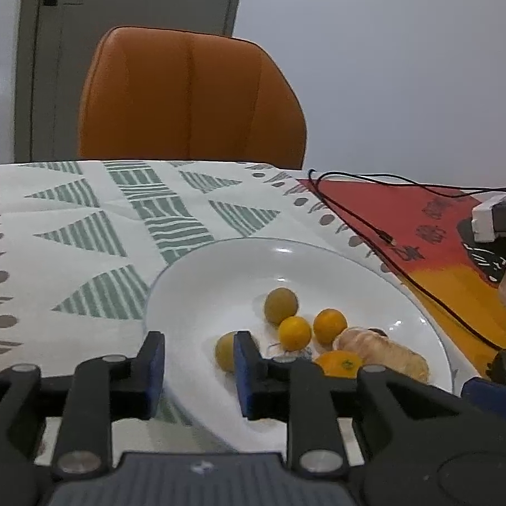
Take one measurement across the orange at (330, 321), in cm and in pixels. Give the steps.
Real span ≈ 2.5 cm
Edges: (315, 338), (340, 312)
Span in pixels = √((340 − 315)² + (338 − 312)²) = 36 px
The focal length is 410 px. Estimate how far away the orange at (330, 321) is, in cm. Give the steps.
Depth = focal length × real span ÷ span in pixels = 410 × 2.5 ÷ 36 = 28.5 cm
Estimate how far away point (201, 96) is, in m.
0.796
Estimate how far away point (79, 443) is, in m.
0.064
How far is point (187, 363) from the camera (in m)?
0.239
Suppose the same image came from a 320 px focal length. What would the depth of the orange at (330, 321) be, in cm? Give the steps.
Depth = focal length × real span ÷ span in pixels = 320 × 2.5 ÷ 36 = 22.2 cm
